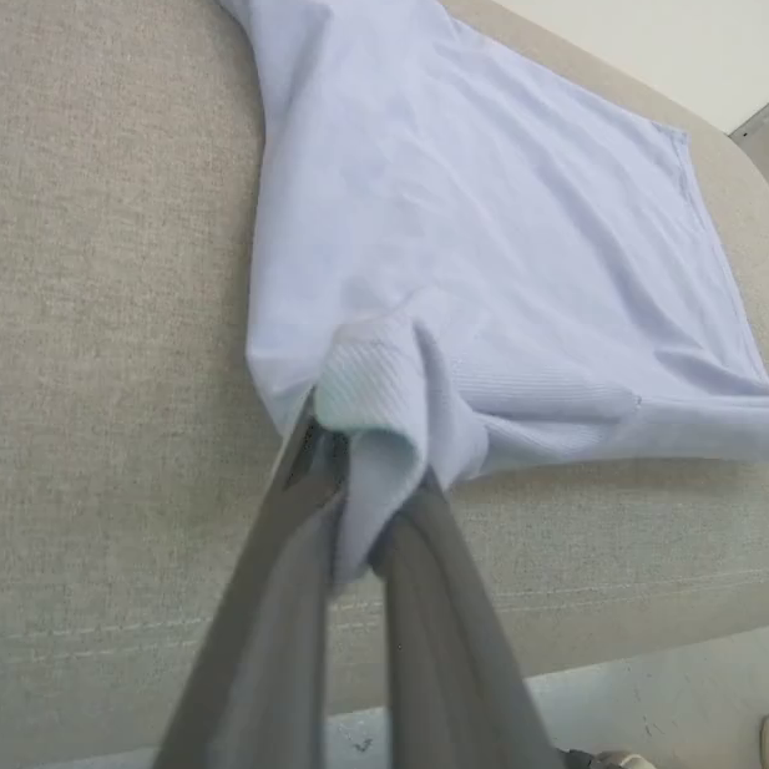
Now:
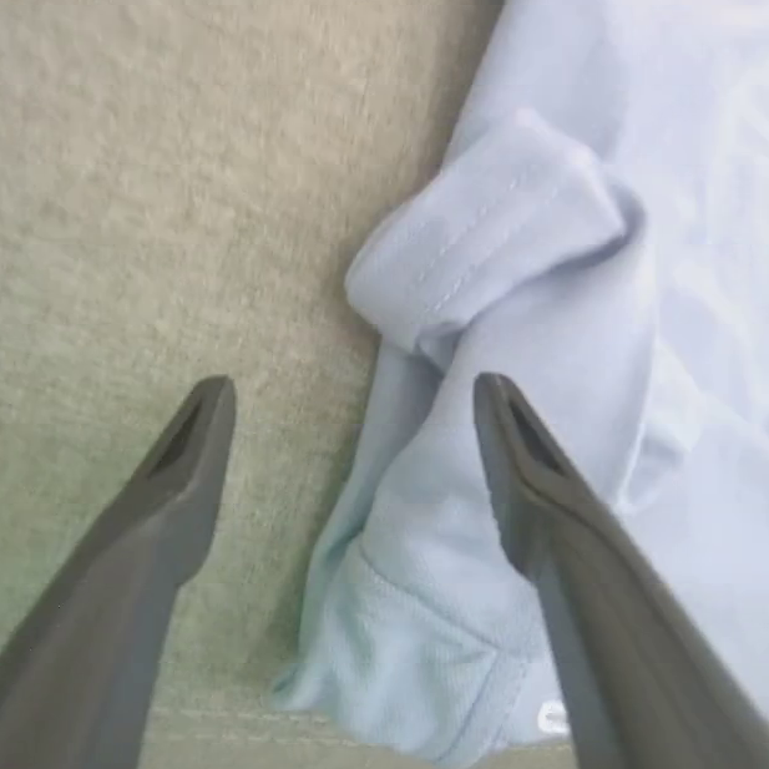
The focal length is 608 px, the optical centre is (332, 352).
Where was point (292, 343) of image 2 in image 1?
[131, 371]
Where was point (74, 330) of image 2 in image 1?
out of view
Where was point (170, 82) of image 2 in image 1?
[14, 240]
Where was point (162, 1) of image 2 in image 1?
out of view
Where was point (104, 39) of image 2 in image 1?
out of view
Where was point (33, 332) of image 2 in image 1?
out of view
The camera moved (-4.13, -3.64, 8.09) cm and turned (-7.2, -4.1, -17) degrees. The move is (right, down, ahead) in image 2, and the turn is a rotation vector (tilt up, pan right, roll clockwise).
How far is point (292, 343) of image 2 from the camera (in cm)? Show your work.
In image 1: (131, 371)
Lens distortion: small
With the camera's turn undone = (131, 371) rotated by (7.2, 4.1, 17) degrees = (190, 243)
Disparity in x = 190 − 292 = -102 px
Pixels from centre = 190 − 332 = -142 px
Depth = (focal length × move right − pixels from centre × move ahead) ÷ disparity = (608 × (-4.13) − (-142) × 8.09) ÷ (-102) = (-2511.04 − (-1148.78)) ÷ (-102) = -1362.26 ÷ (-102) = 13.4 cm
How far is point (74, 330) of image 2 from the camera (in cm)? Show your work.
In image 1: out of view, so can't triangulate
Depth ≈ 11.4 cm
